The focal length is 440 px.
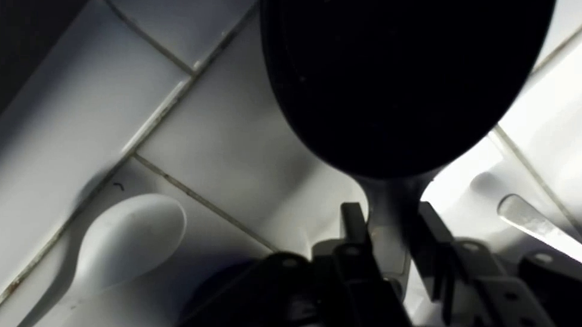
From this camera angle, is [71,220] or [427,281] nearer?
[427,281]

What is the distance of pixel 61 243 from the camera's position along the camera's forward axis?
7.43 inches

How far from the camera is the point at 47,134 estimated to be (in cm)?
16.8

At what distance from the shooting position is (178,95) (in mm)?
170

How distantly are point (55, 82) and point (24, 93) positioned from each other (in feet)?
0.038

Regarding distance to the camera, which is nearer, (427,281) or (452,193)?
(427,281)

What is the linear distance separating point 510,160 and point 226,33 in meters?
0.146

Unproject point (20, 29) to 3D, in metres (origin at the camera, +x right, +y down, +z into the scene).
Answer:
(-0.091, -0.045, 0.154)

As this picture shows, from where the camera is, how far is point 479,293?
9.7 cm

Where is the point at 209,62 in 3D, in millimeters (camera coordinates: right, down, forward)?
(-30, -38, 166)

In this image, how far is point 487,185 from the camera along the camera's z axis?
0.214 metres

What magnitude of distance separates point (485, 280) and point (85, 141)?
14.7 centimetres

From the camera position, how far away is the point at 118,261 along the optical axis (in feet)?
0.620

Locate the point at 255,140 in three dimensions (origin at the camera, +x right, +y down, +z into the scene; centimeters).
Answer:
(-1.5, -0.9, 18.3)

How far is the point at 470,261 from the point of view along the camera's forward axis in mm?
117

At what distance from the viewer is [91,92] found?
164 mm

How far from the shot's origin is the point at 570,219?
0.231m

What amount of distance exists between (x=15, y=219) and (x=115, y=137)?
54mm

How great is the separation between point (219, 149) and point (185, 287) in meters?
0.073

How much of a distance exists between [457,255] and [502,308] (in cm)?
3.1

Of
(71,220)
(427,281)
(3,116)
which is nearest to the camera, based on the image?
(427,281)

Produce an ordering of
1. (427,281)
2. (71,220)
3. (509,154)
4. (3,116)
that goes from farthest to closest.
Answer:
(509,154) → (71,220) → (3,116) → (427,281)

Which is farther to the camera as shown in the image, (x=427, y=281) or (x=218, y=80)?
(x=218, y=80)
